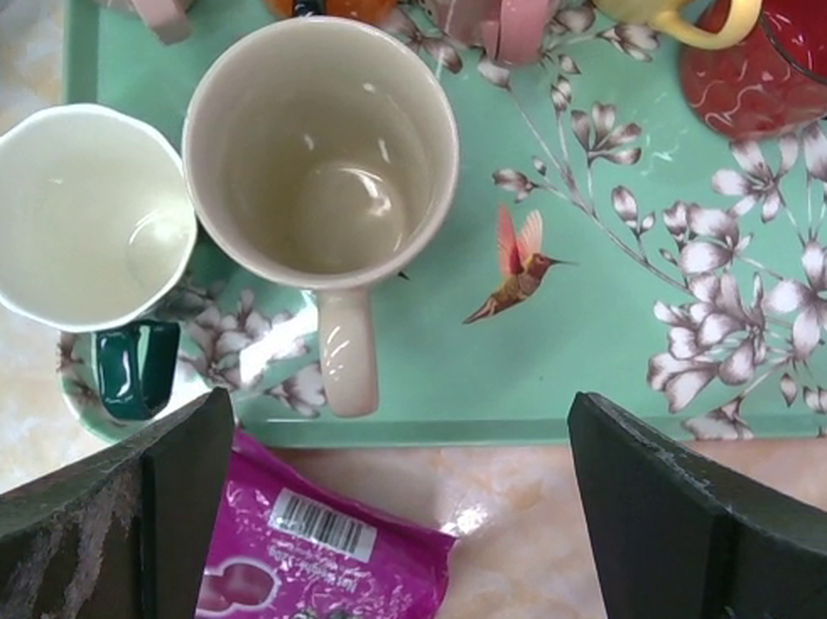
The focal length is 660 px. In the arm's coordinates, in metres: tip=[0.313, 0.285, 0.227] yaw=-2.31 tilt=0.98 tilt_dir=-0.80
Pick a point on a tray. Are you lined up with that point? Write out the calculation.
Tray: at (724, 302)
Where the gripper would land if lowered straight down: (382, 398)
Error right in the picture ≈ 0.196 m
Error up in the picture ≈ 0.051 m
Picture right, in the arm's axes = (cos(yaw), sin(yaw)) = (cos(-2.31), sin(-2.31)) = (-0.674, -0.739)
Picture up, in the arm's axes = (-sin(yaw), cos(yaw)) = (0.739, -0.674)
Move = error right × picture right + error up × picture up = 0.196 × (-0.674, -0.739) + 0.051 × (0.739, -0.674) = (-0.094, -0.179) m
Target = tip + move = (0.313, 0.285) + (-0.094, -0.179) = (0.219, 0.106) m
Length of the move = √((-0.094)² + (-0.179)²) = 0.202 m
Lined up (within 0.02 m)? 0.202 ≥ 0.02, so no
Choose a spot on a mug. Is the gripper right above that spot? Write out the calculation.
Mug: at (323, 172)
Where the gripper would land if lowered straight down: (382, 398)
Error right in the picture ≈ -0.028 m
Error up in the picture ≈ 0.114 m
Picture right, in the arm's axes = (cos(yaw), sin(yaw)) = (cos(-2.31), sin(-2.31)) = (-0.674, -0.739)
Picture up, in the arm's axes = (-sin(yaw), cos(yaw)) = (0.739, -0.674)
Move = error right × picture right + error up × picture up = -0.028 × (-0.674, -0.739) + 0.114 × (0.739, -0.674) = (0.103, -0.056) m
Target = tip + move = (0.313, 0.285) + (0.103, -0.056) = (0.416, 0.229) m
Length of the move = √(0.103² + (-0.056)²) = 0.117 m
Lined up (within 0.02 m)? 0.117 ≥ 0.02, so no
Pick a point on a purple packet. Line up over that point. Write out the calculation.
Purple packet: at (323, 589)
Where the gripper would land if lowered straight down: (382, 398)
Error right in the picture ≈ -0.023 m
Error up in the picture ≈ -0.083 m
Picture right, in the arm's axes = (cos(yaw), sin(yaw)) = (cos(-2.31), sin(-2.31)) = (-0.674, -0.739)
Picture up, in the arm's axes = (-sin(yaw), cos(yaw)) = (0.739, -0.674)
Move = error right × picture right + error up × picture up = -0.023 × (-0.674, -0.739) + (-0.083) × (0.739, -0.674) = (-0.046, 0.073) m
Target = tip + move = (0.313, 0.285) + (-0.046, 0.073) = (0.267, 0.358) m
Length of the move = √((-0.046)² + 0.073²) = 0.086 m
Lined up before the move (within 0.02 m)? 0.086 ≥ 0.02, so no
